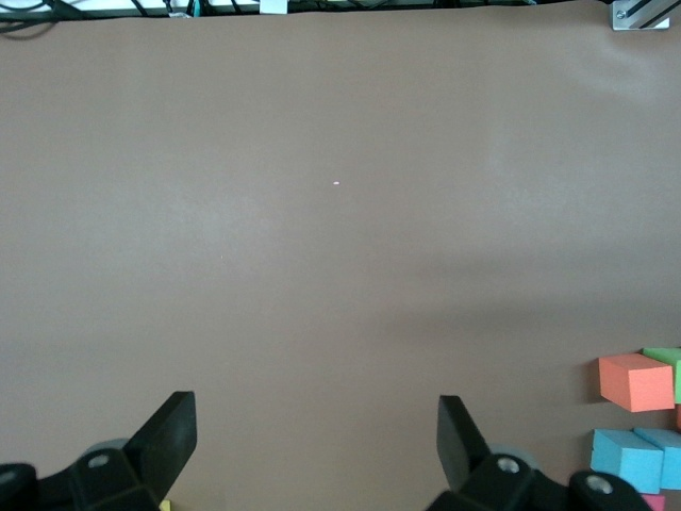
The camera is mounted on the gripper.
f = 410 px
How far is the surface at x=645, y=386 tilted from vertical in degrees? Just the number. 90
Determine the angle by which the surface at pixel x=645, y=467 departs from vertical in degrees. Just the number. 90
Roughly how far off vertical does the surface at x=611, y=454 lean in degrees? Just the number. 2
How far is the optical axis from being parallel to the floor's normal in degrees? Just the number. 2
